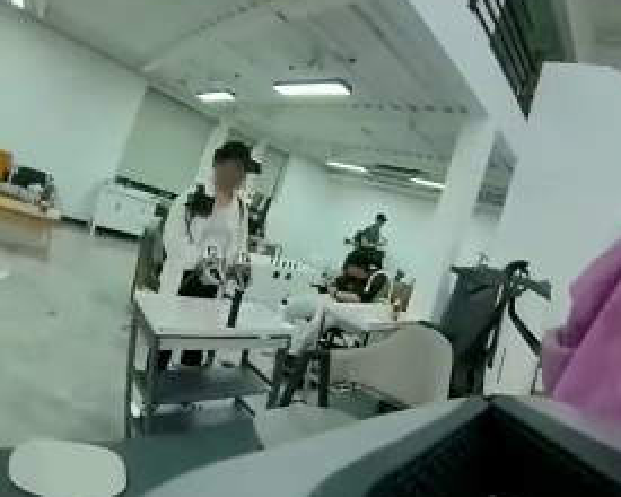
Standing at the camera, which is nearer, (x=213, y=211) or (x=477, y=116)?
(x=213, y=211)

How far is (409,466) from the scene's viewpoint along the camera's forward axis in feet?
0.238

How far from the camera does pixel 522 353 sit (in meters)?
1.928

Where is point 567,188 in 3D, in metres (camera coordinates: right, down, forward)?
(2.509, -0.630, 2.700)

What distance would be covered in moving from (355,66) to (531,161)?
83.14 inches

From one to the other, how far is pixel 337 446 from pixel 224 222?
192.7 cm

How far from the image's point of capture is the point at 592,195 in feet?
8.312

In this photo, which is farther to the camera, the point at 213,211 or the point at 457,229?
the point at 457,229

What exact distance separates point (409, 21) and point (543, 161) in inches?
81.60

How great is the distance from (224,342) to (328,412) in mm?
662

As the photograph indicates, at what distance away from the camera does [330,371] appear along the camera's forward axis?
4.210ft

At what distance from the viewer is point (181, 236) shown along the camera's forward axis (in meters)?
1.953

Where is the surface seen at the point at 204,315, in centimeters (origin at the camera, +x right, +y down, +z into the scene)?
(-50.3, 30.4, 172.4)

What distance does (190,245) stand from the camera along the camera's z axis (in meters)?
1.934

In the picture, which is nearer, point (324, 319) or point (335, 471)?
point (335, 471)

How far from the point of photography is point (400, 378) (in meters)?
1.195

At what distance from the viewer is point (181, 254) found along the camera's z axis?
194.7cm

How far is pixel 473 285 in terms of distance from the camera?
2084 millimetres

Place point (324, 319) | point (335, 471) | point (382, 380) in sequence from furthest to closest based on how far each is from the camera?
point (324, 319), point (382, 380), point (335, 471)

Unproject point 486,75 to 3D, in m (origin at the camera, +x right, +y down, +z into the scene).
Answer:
(1.446, -1.606, 2.572)

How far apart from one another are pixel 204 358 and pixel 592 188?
3.580 meters

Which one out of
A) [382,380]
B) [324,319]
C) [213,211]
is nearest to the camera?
[382,380]

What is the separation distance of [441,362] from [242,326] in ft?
3.213
